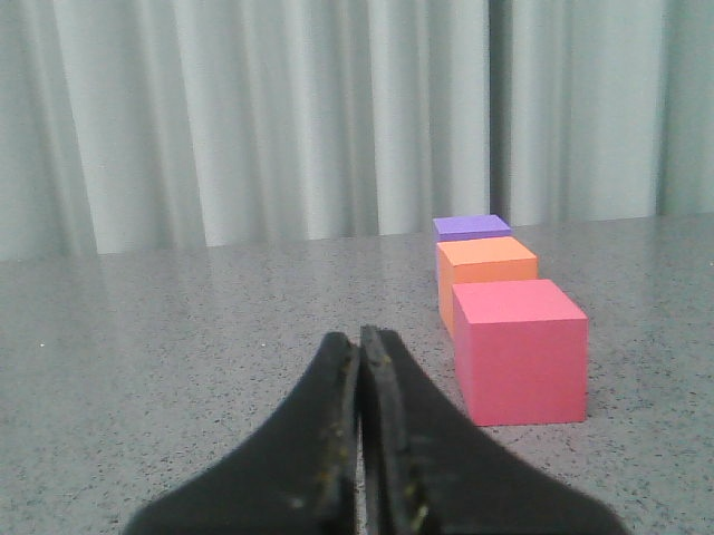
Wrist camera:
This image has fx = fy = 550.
The front-to-back separation from the point at 215,480 back to the point at 444,232 is 40.9 cm.
The camera is separated from the point at 578,87 by 70.3 cm.
Between the point at 482,458 and the point at 578,87, the distance is 72.3 cm.
In camera coordinates, the point at 482,458 has a depth of 7.0 cm.
Measured from the camera, the point at 528,17 is 65.4 cm away.
Looking through the camera, the point at 635,407 is about 30.4 cm away.
